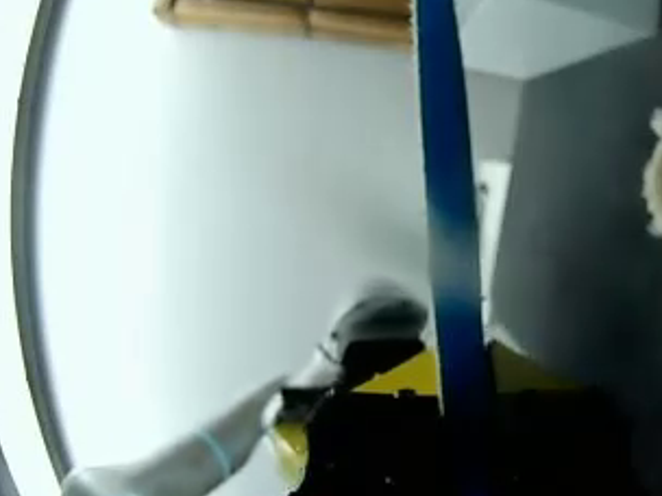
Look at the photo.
Estimate how far the point at (184, 212) lies from the point at (325, 190) in the physical scene. A rough figure will do.

Roughly 0.5 metres.

Is it more than 4 metres from the camera to the point at (184, 212)?

no

What distance is the point at (107, 48) from the camera at? A rough figure will do.

Estimated at 1.5 metres.

does the point at (221, 277) exceed 3.7 metres in distance from the camera

no

Where along the depth axis is the point at (364, 105), counting from the camera? A rough figure will do.

It's about 1.5 metres away.

How long would a straight line from the point at (221, 277) to the point at (364, 105) be? A rough figure will do.

Just about 0.8 metres.

